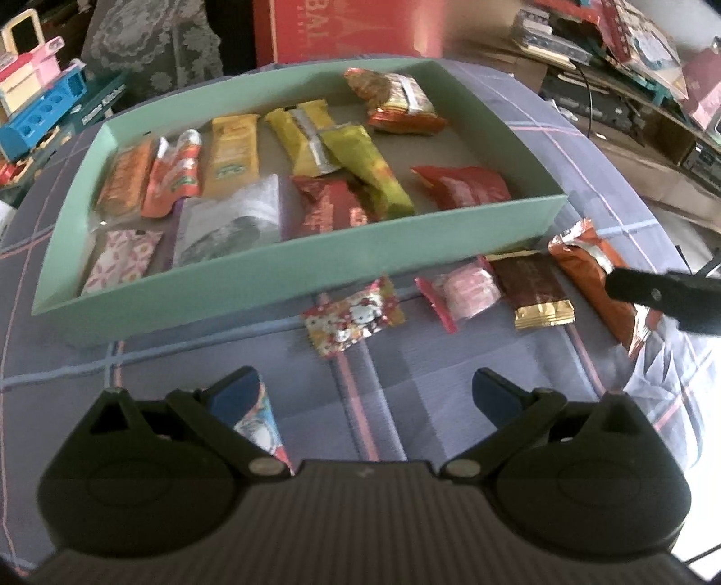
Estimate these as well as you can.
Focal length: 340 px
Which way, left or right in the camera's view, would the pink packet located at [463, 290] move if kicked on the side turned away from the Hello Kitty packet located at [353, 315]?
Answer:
Left
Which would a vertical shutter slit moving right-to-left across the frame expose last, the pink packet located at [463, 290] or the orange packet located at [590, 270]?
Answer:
The pink packet
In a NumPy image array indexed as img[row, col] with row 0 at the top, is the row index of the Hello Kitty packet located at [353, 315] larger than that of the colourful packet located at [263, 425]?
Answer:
No
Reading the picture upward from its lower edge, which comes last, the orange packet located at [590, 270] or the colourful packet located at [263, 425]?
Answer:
The orange packet
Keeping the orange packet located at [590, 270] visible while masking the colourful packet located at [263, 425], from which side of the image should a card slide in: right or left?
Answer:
Left
